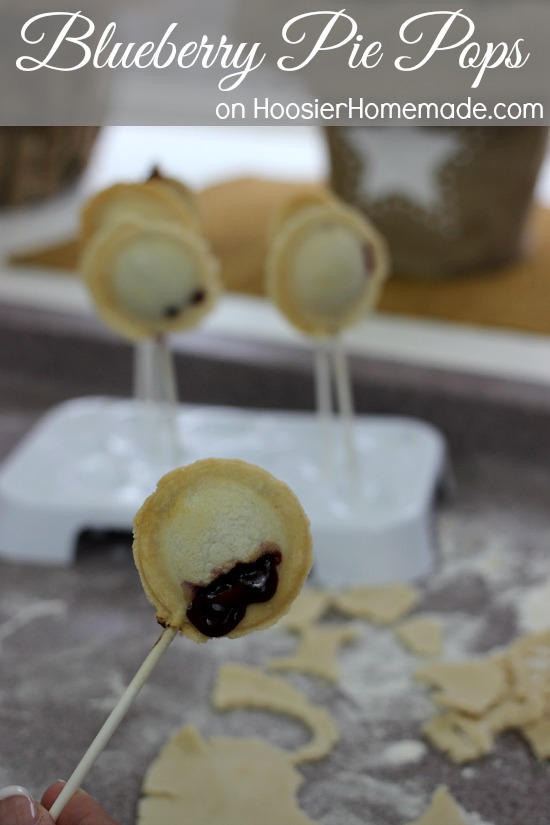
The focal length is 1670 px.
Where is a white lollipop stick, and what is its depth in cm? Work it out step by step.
Position in the image: (112, 723)
Endpoints: (52, 817), (172, 627)
Apparent size = sqrt((172 - 52)**2 + (817 - 627)**2) = 225 px
Real size ~ 7.7 cm
Depth = focal length * real size / apparent size = 1670 * 7.7 / 225 = 57.2 cm
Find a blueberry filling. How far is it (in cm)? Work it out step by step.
Position in the image: (234, 594)
Endpoints: (195, 626), (280, 557)
Apparent size = sqrt((280 - 195)**2 + (626 - 557)**2) = 109 px
Real size ~ 3.8 cm
Depth = focal length * real size / apparent size = 1670 * 3.8 / 109 = 58.2 cm
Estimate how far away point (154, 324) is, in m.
0.834
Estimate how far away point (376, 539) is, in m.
0.845
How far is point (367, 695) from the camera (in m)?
0.762
